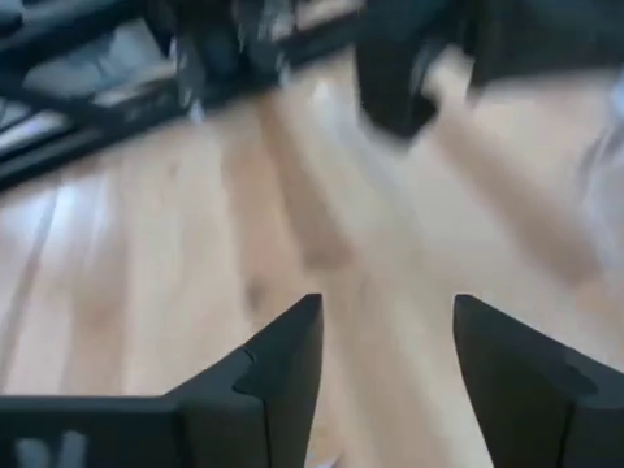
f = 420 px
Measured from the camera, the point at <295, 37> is 50.6 cm away.
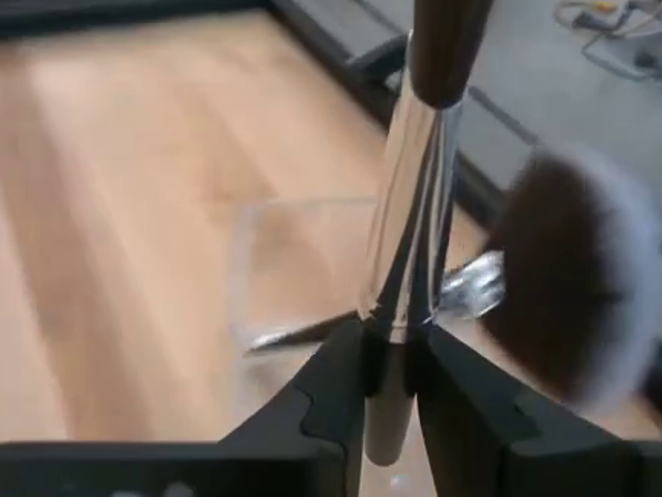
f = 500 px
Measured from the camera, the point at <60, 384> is 19.5 cm away.
